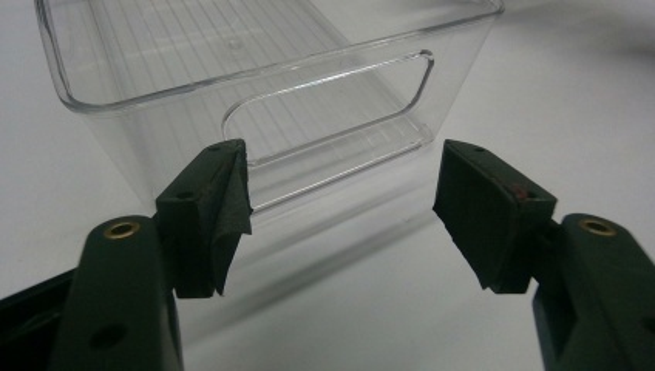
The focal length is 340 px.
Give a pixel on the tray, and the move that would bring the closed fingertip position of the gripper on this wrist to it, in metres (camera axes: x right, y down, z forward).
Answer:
[325,99], offset (-0.006, -0.049, 0.103)

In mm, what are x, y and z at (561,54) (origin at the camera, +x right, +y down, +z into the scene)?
(190, -107, 270)

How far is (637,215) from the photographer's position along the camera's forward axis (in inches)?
7.24

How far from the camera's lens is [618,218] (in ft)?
0.596

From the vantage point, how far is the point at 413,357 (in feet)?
0.436

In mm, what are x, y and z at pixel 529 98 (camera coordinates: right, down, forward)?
(141, -62, 234)

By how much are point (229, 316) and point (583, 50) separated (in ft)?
1.097

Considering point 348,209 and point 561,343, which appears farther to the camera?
point 348,209

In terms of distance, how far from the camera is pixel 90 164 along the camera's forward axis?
168mm

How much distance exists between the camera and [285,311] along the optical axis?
0.138m

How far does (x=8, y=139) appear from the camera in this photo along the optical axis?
0.173 metres

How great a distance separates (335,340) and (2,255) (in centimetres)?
14.3

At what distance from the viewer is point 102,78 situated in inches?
8.02

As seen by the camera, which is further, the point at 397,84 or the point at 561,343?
the point at 397,84

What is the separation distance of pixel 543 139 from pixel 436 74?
11.1 centimetres

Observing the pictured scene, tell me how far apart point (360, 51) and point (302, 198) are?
80 mm

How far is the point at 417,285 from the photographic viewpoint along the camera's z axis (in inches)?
5.91

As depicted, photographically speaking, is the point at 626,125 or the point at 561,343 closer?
the point at 561,343
